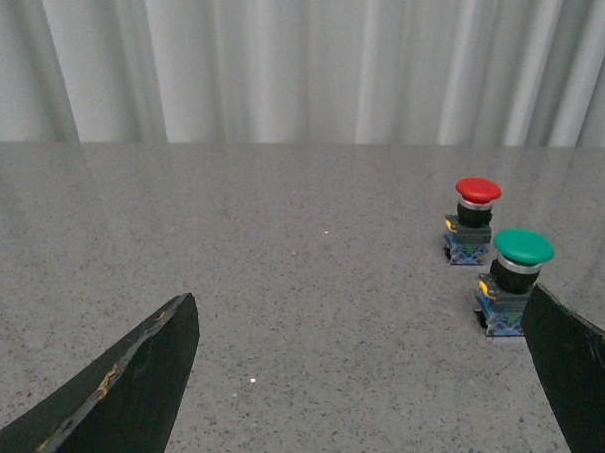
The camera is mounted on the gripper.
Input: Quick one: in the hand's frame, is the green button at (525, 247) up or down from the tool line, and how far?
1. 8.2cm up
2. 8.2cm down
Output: 2
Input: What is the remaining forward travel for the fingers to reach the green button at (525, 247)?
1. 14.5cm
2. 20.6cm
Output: 1
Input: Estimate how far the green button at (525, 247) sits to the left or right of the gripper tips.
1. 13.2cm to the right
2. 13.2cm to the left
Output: 1
